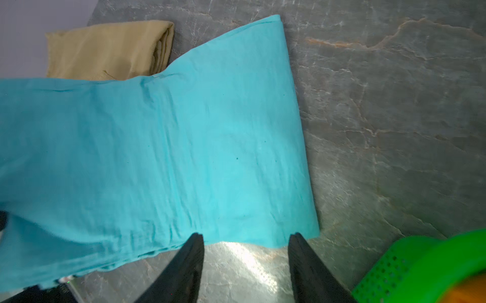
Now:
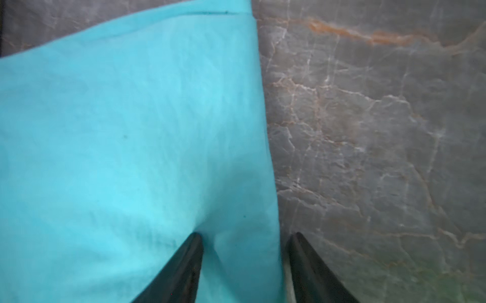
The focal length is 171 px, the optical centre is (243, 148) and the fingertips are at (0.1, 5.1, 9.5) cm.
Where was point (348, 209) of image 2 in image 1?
[321, 119]
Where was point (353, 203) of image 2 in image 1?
[324, 117]
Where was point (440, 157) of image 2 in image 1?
[365, 95]
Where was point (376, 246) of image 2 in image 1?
[334, 136]
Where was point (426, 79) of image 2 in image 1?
[359, 61]
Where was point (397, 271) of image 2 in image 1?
[344, 147]
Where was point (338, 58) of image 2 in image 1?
[319, 54]
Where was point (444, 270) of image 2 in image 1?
[366, 147]
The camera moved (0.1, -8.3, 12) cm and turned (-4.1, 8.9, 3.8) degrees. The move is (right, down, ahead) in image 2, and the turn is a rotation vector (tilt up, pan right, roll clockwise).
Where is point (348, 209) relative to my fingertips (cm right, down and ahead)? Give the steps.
Match in image 1: (321, 119)
Lens distortion: small, but non-square pixels can throw off triangulation
Estimated depth ≈ 9.3 cm
Right of the camera ≈ 5.7 cm
Down from the camera ≈ 3.1 cm
From the fingertips = (right, down, depth) − fingertips = (5.7, 3.1, 9.3) − (0.1, 5.1, 9.5) = (5.6, -2.0, -0.2) cm
Is that point where the fingertips would close? no
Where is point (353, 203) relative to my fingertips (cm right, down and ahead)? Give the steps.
Match in image 1: (324, 117)
Lens distortion: small
Corrected for the turn = (324, 117) rotated by (4.1, -8.9, -3.8) degrees = (292, 102)
Shift in y = 102 − 203 = -101 px
Pixels from centre = 102 − 148 = -46 px
Depth = (focal length × move down − pixels from centre × move ahead) / shift = (171 × (-8.3) − (-46) × 12) / (-101) = (-1419.3 − (-552)) / (-101) = -867.3 / (-101) = 8.6 cm
Right of the camera ≈ 5.5 cm
Down from the camera ≈ 2.6 cm
From the fingertips = (right, down, depth) − fingertips = (5.5, 2.6, 8.6) − (0.1, 5.1, 9.5) = (5.4, -2.5, -0.9) cm
Is that point where the fingertips would close? no
